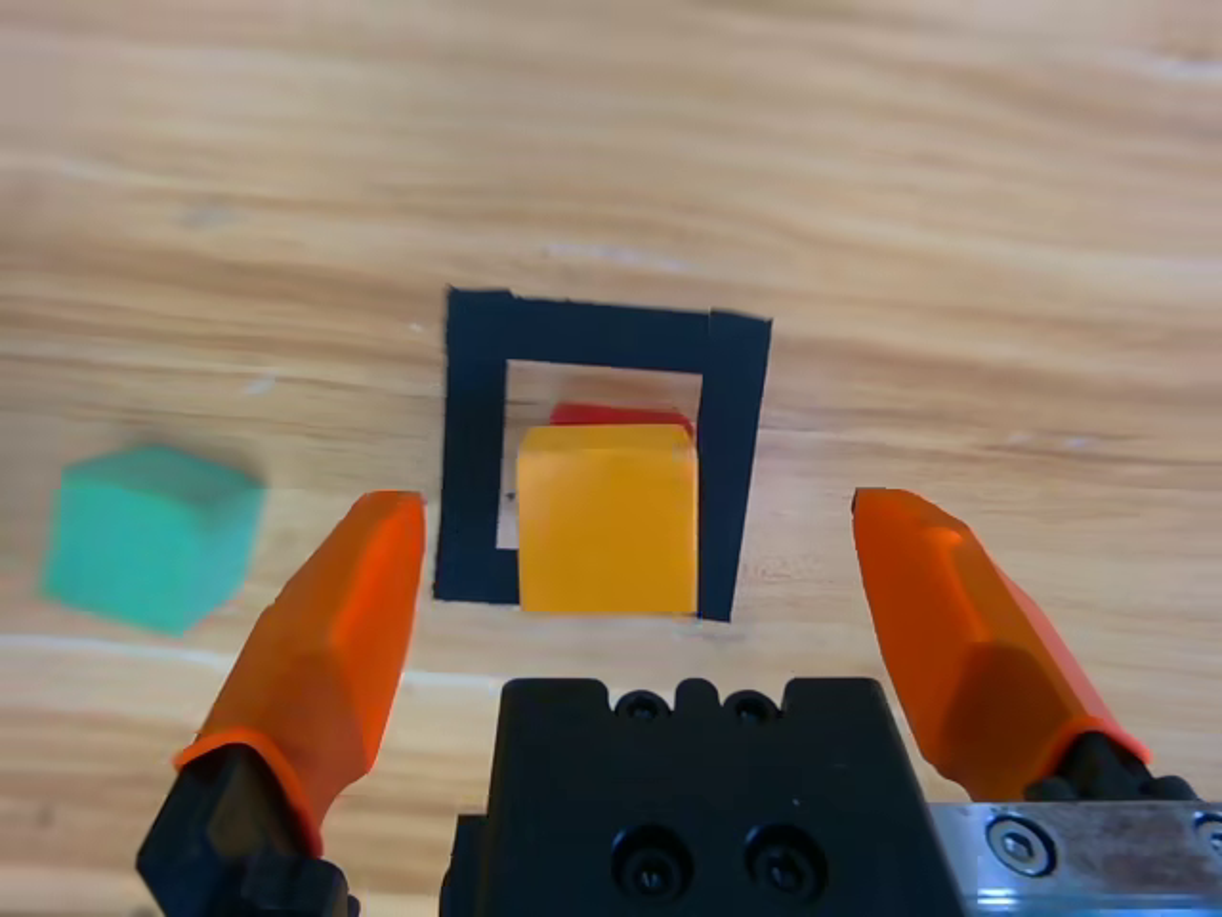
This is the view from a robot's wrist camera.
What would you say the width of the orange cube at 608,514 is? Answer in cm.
4.0

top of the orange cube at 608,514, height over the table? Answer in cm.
8.0

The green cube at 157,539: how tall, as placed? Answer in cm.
4.1

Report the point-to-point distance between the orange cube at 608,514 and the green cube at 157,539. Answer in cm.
13.3

